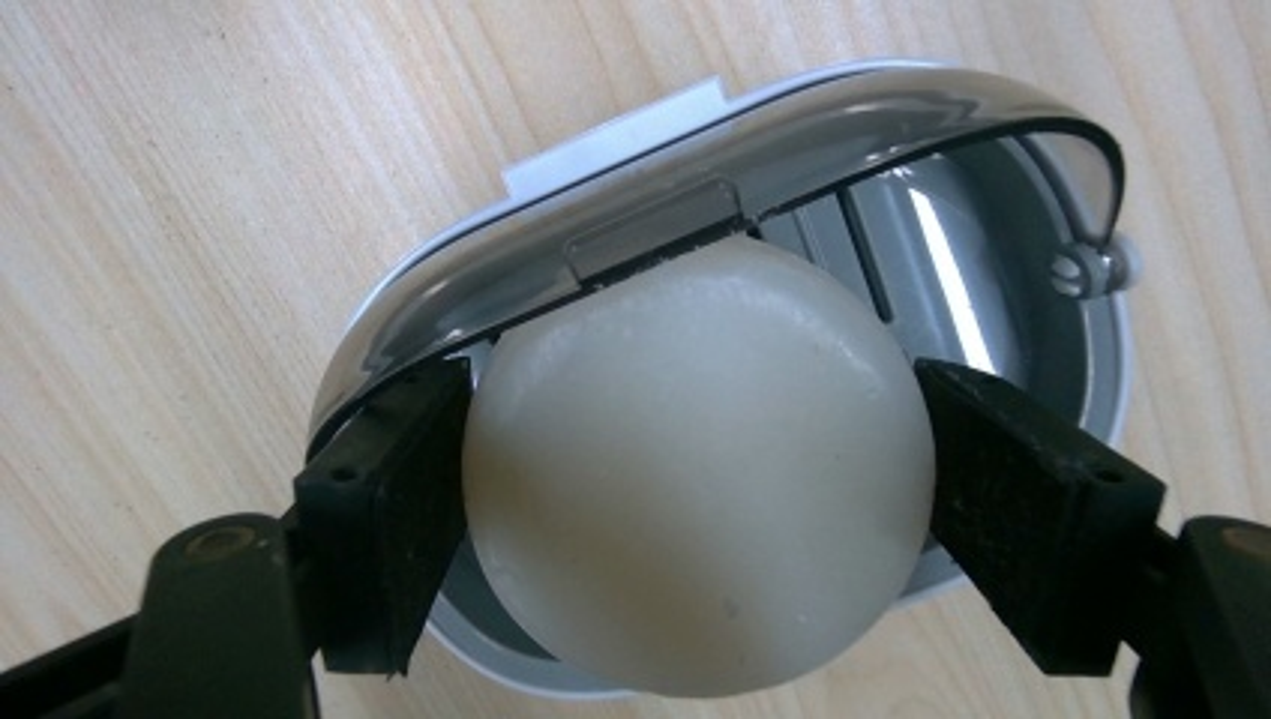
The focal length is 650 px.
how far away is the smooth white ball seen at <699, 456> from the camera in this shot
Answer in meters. About 0.076 m.
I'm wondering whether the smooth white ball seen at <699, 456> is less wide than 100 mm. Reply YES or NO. YES.
